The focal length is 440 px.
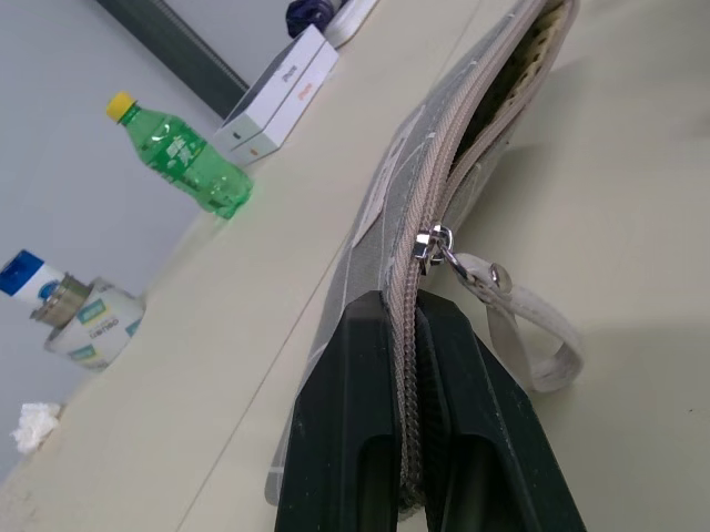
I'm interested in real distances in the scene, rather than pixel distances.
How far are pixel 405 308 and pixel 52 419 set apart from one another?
0.539 metres

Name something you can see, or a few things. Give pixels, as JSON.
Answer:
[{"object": "pouch", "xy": [404, 177]}]

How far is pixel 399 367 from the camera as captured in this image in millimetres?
74

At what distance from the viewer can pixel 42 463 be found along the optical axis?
1.420ft

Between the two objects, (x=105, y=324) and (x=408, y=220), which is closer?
(x=408, y=220)

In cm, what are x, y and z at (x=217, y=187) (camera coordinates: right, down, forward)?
(-14.2, -8.6, 46.2)

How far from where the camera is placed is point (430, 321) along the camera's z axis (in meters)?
0.075

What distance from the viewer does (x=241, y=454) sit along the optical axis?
8.64 inches

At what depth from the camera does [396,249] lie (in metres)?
0.089

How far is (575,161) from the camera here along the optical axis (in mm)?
174

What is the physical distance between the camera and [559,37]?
0.140m

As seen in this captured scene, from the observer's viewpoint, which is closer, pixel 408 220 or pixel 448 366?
pixel 448 366

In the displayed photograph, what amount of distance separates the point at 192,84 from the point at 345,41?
41.0cm

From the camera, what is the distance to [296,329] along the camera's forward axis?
0.256 metres

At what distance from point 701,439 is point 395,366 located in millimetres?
79

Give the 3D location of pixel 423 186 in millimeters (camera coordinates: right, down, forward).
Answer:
(15, -18, 95)

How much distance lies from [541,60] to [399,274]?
0.315 ft

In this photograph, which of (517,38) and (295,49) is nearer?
(517,38)
